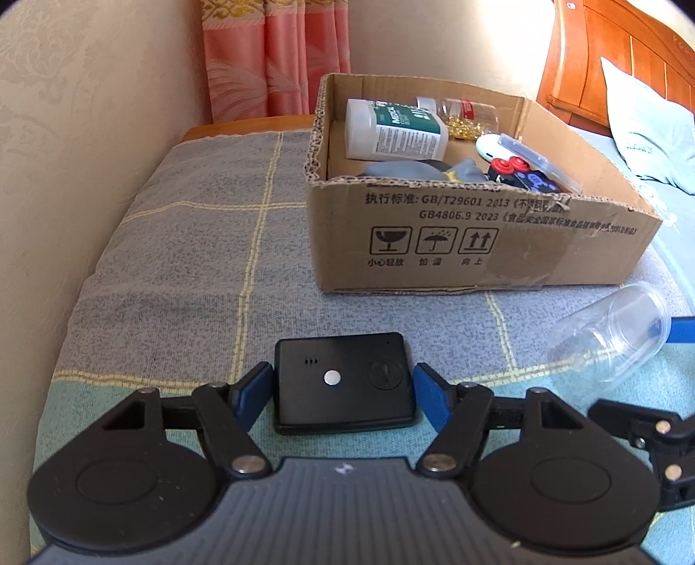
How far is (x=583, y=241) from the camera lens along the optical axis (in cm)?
15.7

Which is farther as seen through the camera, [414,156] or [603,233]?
[414,156]

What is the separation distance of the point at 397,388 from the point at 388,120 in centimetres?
20.1

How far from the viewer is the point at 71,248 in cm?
18.7

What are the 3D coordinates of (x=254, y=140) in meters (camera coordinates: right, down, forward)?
(-0.097, -0.164, 0.315)

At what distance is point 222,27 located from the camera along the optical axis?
12.62 inches

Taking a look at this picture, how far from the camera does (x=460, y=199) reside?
0.137 meters

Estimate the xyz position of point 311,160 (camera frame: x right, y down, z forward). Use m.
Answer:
(-0.015, -0.062, 0.143)

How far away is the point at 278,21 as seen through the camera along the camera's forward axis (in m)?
0.335

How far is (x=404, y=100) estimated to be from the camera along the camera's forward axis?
311 millimetres

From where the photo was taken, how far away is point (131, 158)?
26.2 centimetres

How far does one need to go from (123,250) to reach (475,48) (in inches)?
44.28

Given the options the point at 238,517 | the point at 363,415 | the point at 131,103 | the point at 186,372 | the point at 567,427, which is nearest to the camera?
the point at 238,517

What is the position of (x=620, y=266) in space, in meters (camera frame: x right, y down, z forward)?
(0.207, -0.019, 0.176)

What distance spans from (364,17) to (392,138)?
0.844 metres

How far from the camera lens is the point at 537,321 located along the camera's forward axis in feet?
0.594

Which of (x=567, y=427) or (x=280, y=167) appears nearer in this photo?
(x=567, y=427)

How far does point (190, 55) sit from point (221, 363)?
453mm

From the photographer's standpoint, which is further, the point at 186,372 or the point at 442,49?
the point at 442,49

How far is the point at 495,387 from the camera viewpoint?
0.510ft

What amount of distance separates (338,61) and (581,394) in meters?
0.688

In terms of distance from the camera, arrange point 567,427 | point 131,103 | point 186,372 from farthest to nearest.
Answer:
point 131,103
point 186,372
point 567,427

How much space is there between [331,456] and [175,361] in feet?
0.326
